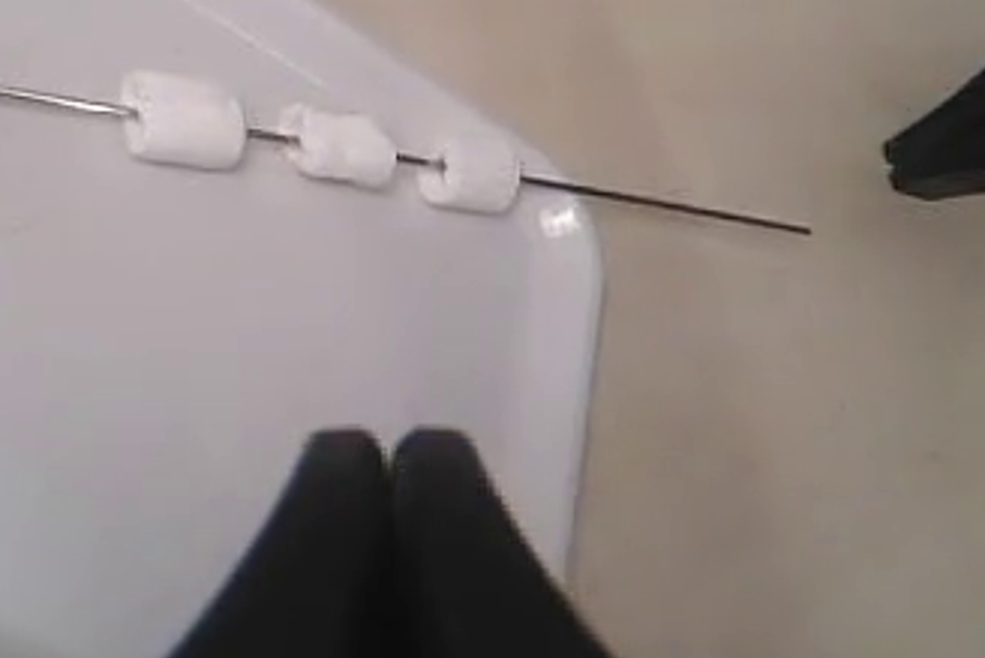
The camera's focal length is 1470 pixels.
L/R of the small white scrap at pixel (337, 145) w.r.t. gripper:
left
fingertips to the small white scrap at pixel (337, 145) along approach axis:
0.252 m
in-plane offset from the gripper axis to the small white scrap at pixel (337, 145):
0.012 m to the left, 0.062 m down
